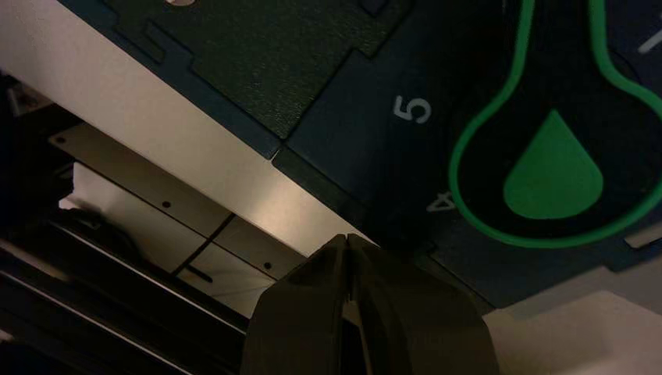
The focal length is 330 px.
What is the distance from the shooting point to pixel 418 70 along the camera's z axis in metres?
0.088

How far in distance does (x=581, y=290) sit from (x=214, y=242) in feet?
1.202

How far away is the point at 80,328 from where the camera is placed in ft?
0.849

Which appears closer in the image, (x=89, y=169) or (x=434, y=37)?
(x=434, y=37)

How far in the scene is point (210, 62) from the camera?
103 millimetres

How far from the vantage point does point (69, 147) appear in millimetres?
392

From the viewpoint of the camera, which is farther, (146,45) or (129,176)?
(129,176)

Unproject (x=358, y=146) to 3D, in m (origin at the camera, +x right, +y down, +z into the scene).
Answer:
(0.009, -0.013, 0.104)

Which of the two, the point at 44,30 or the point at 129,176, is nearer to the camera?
the point at 44,30

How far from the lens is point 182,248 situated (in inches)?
16.18

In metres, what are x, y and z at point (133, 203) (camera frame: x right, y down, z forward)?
(-0.237, 0.018, 0.400)

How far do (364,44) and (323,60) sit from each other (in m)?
0.012

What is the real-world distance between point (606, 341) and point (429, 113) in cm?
26.5

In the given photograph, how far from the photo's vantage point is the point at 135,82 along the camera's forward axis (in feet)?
0.710

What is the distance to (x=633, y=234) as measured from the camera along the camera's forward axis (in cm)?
9.5

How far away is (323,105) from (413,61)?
0.028m

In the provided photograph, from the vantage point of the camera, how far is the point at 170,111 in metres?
0.222

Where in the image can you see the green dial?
[553,164]
